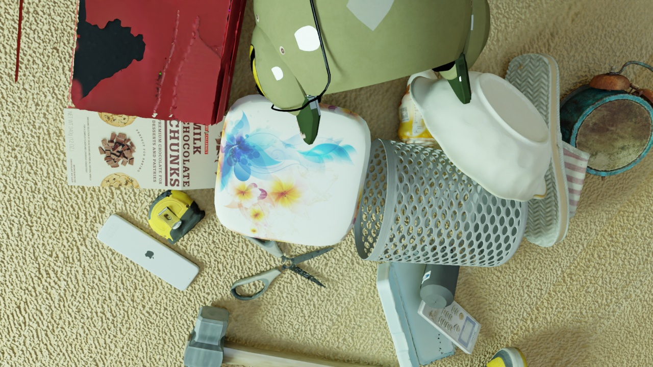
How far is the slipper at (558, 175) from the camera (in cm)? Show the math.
Edge pixels: (539, 53), (562, 240)
Actual size parallel to the image plane ≈ 25.6 cm
Size in pixels = √((562 - 539)² + (240 - 53)²) = 188 px
Focal length ≈ 470 px
Depth = focal length × actual size / size in pixels = 470 × 25.6 / 188 = 64.0 cm
